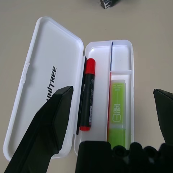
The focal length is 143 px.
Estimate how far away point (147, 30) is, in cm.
26.9
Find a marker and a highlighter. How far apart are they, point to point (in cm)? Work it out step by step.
Marker: at (87, 96), depth ≈ 23.0 cm
Highlighter: at (117, 112), depth ≈ 21.5 cm
Gap in the image plane ≈ 5.2 cm
Depth gap = 23.0 − 21.5 = 1.5 cm
Distance = √(gap in the image plane² + depth gap²) = √(5.2² + 1.5²) = 5.4 cm
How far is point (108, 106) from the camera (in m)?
0.223
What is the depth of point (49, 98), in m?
0.203
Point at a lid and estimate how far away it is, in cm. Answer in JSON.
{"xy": [35, 72], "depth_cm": 19.2}
